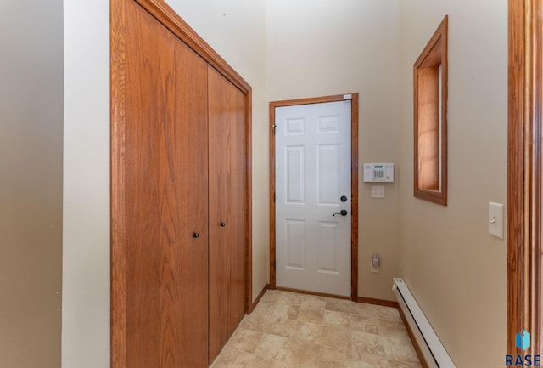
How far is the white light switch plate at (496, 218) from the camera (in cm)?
86.1
